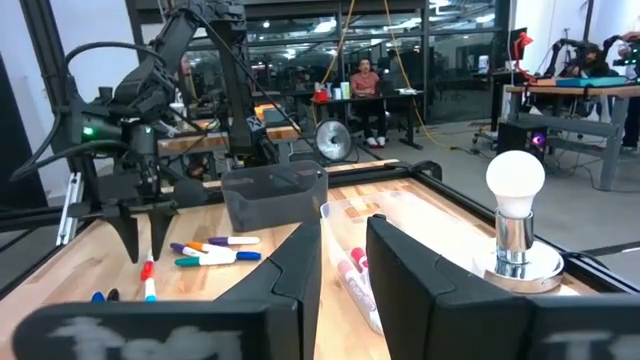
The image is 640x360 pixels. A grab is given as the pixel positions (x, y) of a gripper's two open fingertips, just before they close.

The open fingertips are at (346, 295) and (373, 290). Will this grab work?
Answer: Yes

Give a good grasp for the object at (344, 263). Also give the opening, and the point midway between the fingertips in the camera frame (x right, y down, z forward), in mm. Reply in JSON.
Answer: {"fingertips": [[332, 283], [372, 277]], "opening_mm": 51, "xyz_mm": [43, 131, 410]}

